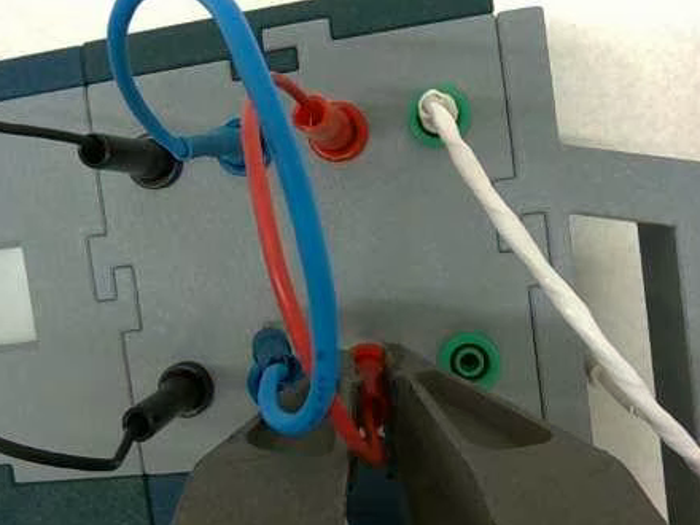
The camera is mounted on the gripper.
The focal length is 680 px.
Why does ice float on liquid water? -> Ice floats because it is less dense than liquid water.
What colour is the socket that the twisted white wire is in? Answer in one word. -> Green
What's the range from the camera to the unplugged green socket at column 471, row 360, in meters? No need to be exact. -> 0.16 m
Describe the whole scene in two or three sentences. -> A grey panel with interlocking seams holds several coloured sockets, with black, blue, red and white cables attached. Two dark gripper fingers reach in from the bottom, close to a red plug. The surface beyond the panel is pale.
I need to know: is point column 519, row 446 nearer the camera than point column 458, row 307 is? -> yep
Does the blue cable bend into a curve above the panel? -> Yes, it does.
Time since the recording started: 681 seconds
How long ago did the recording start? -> 681 seconds
